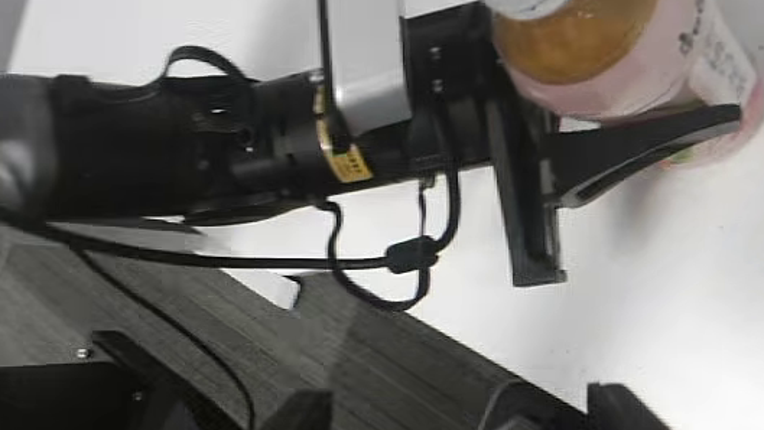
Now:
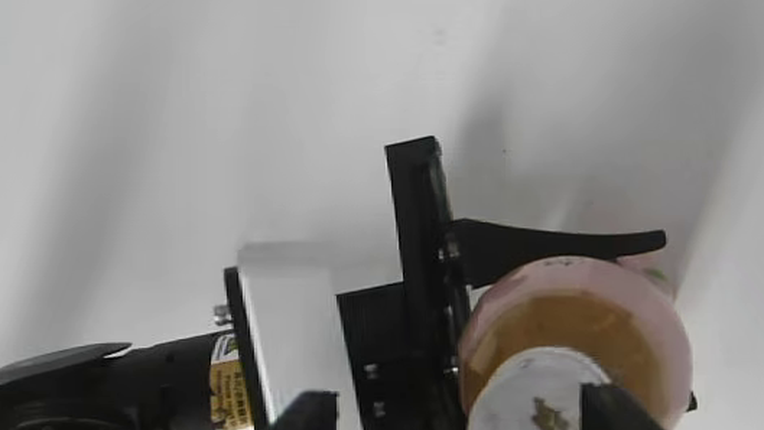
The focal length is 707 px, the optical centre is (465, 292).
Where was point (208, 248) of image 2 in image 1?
hidden
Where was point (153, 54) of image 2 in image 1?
out of view
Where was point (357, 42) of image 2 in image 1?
out of view
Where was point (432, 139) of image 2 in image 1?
out of view
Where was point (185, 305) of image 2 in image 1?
hidden
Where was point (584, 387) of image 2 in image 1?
on the gripper
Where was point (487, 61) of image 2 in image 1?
out of view
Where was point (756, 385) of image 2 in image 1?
out of view
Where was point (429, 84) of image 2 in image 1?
out of view
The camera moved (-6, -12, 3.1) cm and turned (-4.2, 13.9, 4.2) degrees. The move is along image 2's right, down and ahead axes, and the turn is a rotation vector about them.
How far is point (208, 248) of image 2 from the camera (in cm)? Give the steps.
In image 1: hidden, so can't triangulate
Depth ≈ 40.3 cm
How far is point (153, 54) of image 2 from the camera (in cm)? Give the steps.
In image 1: out of view, so can't triangulate
Depth ≈ 40.4 cm
